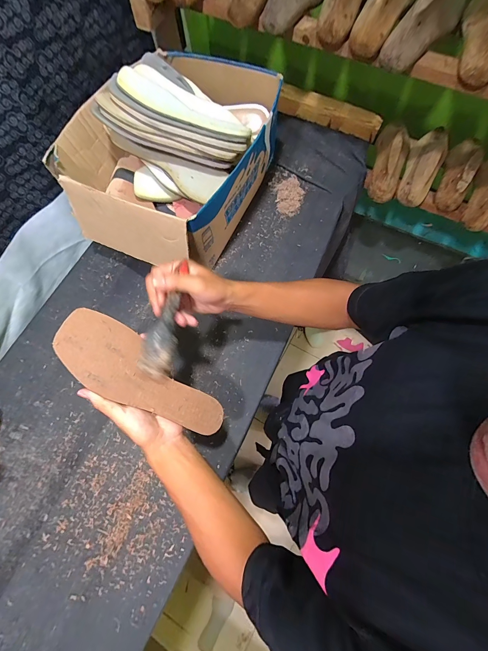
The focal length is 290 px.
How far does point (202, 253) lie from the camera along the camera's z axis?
1.684ft

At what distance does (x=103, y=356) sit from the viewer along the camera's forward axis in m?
0.35

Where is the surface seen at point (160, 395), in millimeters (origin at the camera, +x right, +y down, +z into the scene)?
(-108, 91, 375)

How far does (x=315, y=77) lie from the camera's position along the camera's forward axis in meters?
0.88

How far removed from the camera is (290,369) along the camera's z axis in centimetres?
136.4

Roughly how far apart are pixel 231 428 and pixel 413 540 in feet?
1.08

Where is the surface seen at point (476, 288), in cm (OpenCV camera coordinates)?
(19.9, -3.1, 24.8)

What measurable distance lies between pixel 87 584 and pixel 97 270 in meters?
0.54

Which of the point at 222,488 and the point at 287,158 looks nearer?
the point at 222,488

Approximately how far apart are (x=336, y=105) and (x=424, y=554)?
0.89 metres

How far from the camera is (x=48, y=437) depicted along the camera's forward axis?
522 mm

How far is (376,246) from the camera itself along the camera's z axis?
91.8 cm

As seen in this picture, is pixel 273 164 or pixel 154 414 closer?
pixel 154 414

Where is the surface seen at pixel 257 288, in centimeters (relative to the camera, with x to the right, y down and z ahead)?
(1.9, -5.4, 41.7)

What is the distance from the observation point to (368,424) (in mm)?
282

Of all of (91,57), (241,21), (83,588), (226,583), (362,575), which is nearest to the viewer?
(362,575)

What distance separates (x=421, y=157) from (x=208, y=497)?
814 millimetres

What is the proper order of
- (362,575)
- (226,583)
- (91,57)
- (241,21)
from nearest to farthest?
(362,575) < (226,583) < (241,21) < (91,57)

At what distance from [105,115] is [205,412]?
51.1cm

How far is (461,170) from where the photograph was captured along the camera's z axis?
63.9 centimetres

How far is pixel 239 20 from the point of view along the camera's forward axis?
0.49m

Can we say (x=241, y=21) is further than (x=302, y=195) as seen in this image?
No

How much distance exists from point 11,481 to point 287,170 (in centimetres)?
82.8
